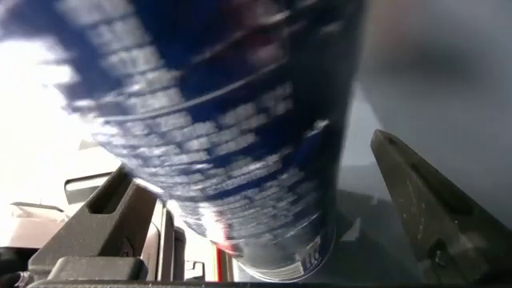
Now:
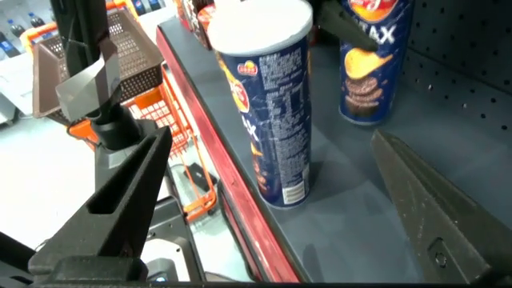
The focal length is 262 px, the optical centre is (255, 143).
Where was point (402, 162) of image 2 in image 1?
on the gripper
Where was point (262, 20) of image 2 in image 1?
out of view
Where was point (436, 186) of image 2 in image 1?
on the gripper
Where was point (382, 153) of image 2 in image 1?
on the gripper
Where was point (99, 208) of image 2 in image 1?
on the gripper
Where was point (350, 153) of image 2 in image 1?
hidden
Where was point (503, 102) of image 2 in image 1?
out of view
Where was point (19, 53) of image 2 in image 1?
out of view
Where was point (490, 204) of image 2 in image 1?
out of view
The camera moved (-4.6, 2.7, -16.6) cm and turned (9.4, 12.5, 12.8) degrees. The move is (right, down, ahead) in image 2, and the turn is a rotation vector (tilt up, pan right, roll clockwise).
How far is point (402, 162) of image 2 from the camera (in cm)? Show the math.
In image 1: it moves with the camera, so can't triangulate
Depth ≈ 9.5 cm
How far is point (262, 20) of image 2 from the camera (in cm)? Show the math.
In image 1: out of view, so can't triangulate
Depth ≈ 16.9 cm
